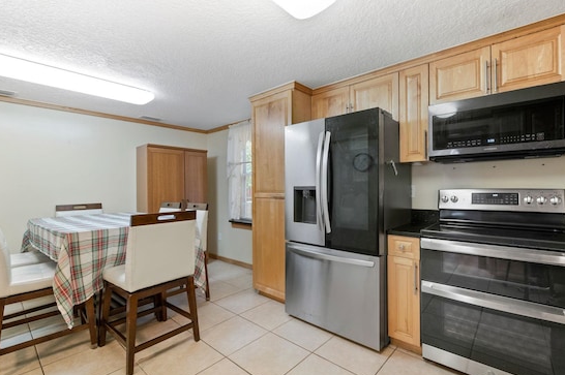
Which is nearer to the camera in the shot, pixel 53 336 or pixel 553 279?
pixel 553 279

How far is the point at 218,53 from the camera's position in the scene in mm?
2176

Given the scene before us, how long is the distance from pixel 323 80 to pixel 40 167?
3466mm

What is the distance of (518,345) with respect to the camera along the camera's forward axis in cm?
150

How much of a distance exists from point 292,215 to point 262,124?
3.71ft

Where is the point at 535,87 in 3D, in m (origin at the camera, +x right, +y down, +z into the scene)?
(1.57, -0.62, 1.67)

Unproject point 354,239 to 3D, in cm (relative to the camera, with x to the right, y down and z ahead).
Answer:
(57, 41, 210)

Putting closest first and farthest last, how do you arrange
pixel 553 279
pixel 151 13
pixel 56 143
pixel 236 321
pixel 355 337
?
pixel 553 279 → pixel 151 13 → pixel 355 337 → pixel 236 321 → pixel 56 143

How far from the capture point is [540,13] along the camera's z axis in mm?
1675

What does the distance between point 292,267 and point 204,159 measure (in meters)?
2.79

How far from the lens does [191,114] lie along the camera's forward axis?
3921 millimetres

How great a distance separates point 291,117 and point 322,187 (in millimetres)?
902

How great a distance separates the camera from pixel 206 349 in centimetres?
206

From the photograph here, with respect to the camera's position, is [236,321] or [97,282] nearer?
[97,282]

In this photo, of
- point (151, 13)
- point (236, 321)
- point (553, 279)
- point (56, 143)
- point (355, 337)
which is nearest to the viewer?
point (553, 279)

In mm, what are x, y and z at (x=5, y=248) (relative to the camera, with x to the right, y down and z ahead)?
(-1871, 416, 1867)

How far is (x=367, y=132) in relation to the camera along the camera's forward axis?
204cm

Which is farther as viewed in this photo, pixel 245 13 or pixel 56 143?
pixel 56 143

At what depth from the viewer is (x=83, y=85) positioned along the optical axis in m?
2.61

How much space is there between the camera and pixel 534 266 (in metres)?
1.46

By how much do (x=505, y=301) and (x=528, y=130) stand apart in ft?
3.50

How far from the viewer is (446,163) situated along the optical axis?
225 cm

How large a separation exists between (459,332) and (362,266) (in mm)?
713
